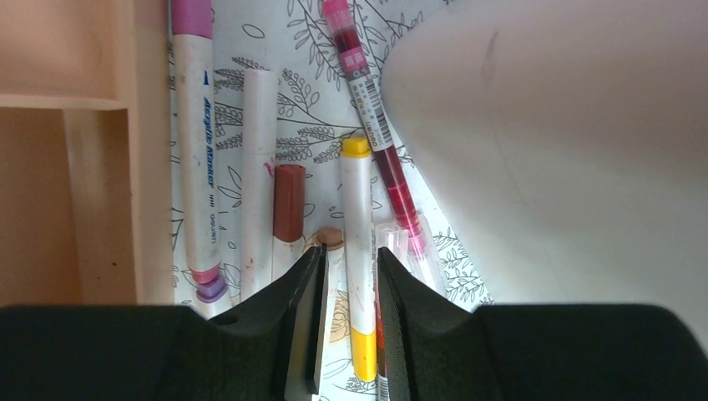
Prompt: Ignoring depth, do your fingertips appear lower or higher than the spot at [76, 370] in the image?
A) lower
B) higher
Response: B

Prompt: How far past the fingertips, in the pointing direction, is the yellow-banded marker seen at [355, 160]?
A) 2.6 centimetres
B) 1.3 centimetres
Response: A

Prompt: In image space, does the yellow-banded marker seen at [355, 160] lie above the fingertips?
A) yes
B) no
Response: A

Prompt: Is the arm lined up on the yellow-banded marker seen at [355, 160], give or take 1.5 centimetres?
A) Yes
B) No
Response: B

